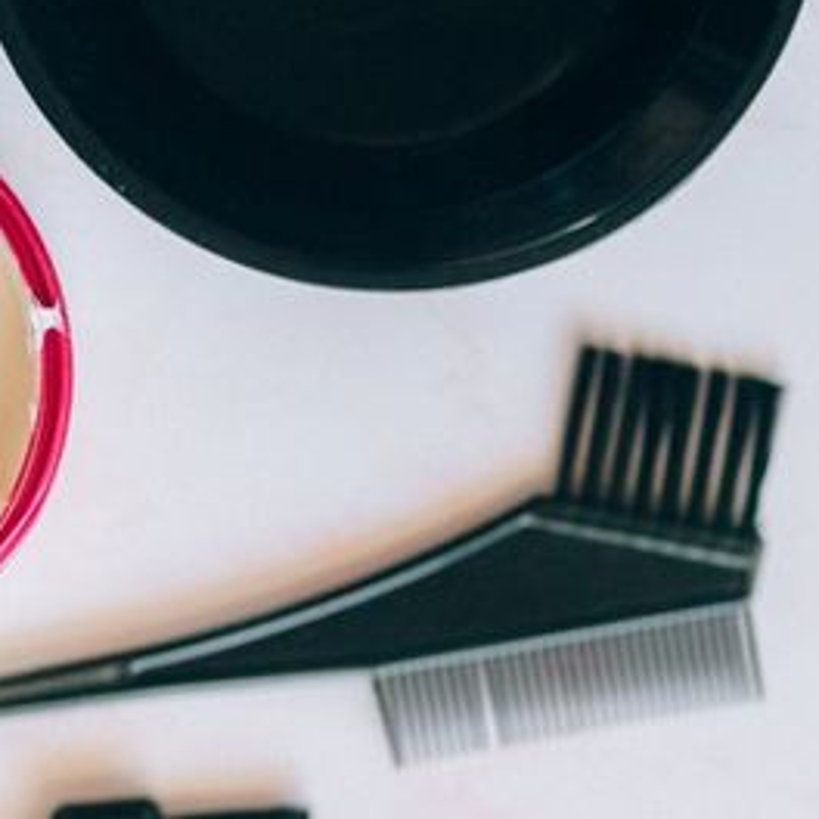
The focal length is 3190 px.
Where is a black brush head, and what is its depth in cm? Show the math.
Position in the image: (668, 442)
Opposite edges: (566, 423), (767, 460)
Size in the image = √((767 - 566)² + (460 - 423)²) = 204 px
Actual size ≈ 3.6 cm
Distance from the camera = focal length × actual size / size in the image = 3190 × 3.6 / 204 = 56.3 cm
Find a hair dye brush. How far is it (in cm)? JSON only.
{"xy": [482, 600], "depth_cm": 56.1}
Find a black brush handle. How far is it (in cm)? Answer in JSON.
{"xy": [342, 622], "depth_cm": 55.9}
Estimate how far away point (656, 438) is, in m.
0.563
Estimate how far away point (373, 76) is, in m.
0.547
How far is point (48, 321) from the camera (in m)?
0.528
